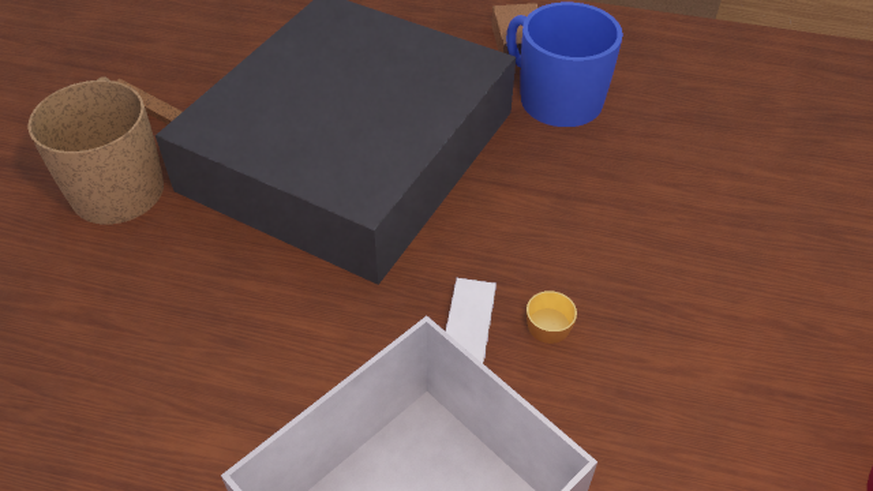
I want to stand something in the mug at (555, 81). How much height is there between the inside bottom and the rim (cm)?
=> 8.1
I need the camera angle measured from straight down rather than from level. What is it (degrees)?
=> 41
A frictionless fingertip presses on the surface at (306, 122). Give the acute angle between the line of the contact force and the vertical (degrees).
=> 0
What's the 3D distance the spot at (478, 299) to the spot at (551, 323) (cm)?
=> 6.3
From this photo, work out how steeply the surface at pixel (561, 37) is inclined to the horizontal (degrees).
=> 87
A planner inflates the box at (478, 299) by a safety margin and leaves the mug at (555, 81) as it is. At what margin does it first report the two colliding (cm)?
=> 22.0
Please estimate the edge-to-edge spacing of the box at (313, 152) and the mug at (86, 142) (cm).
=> 0.6
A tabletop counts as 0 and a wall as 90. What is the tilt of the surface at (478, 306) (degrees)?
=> 0
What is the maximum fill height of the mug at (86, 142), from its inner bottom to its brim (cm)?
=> 8.9
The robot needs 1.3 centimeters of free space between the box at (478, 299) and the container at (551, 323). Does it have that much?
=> yes
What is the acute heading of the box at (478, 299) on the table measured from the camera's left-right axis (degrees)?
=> 80
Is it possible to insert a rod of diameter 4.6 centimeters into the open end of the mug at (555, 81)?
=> yes
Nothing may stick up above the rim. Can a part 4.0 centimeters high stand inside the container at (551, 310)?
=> no
